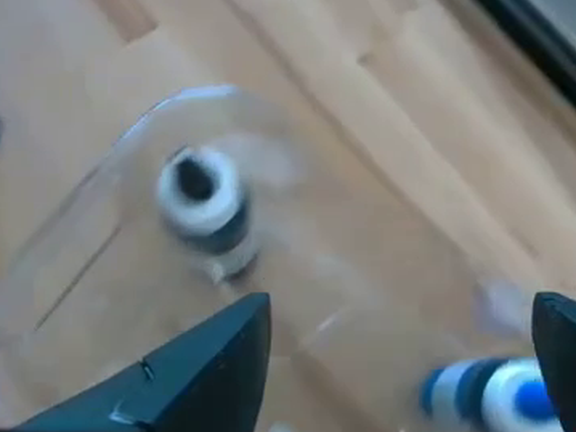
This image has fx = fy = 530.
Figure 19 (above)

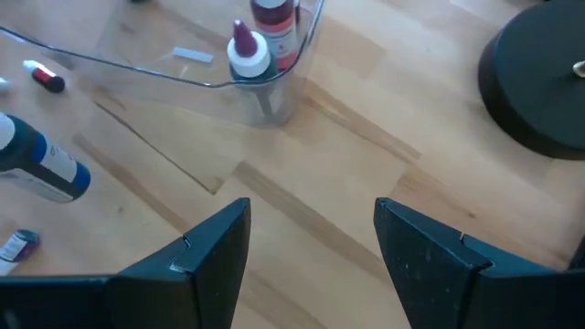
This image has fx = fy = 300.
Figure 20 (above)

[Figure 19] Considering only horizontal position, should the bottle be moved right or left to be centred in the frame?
right
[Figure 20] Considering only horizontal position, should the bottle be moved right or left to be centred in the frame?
right
